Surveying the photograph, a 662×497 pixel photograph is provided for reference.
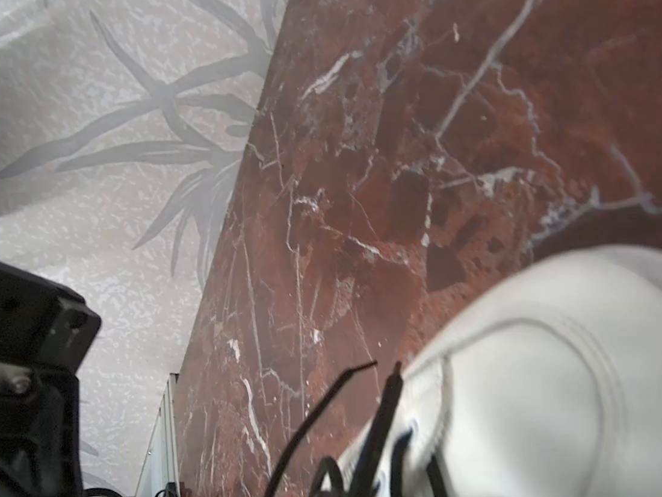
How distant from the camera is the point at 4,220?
58.1 cm

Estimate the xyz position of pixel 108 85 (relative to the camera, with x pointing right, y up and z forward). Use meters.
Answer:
(-0.305, 0.206, 0.577)

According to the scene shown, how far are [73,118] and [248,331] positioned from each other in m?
0.391

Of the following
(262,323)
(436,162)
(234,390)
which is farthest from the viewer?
(234,390)

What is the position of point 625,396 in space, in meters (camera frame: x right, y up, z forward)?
(0.064, -0.030, 0.086)

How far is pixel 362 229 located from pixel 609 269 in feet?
0.617

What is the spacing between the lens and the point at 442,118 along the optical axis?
0.232 meters

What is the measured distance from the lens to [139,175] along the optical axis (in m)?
0.626

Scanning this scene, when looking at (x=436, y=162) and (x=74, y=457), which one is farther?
(x=436, y=162)

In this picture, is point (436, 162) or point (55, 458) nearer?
point (55, 458)

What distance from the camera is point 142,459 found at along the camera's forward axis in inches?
31.21

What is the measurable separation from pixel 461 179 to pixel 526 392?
126mm

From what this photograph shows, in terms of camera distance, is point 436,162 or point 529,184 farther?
point 436,162

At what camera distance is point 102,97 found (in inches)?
22.74

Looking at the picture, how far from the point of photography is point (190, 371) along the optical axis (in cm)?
61.9

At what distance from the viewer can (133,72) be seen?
1.907 ft

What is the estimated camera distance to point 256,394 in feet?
1.238

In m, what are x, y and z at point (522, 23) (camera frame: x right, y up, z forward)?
(0.089, 0.097, 0.197)

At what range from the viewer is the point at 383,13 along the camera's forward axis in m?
0.320

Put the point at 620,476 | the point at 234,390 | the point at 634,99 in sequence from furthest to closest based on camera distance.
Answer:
the point at 234,390 > the point at 634,99 > the point at 620,476

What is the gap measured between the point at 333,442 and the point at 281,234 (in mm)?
209

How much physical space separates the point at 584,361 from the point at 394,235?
0.156m

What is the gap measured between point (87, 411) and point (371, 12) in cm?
75.3
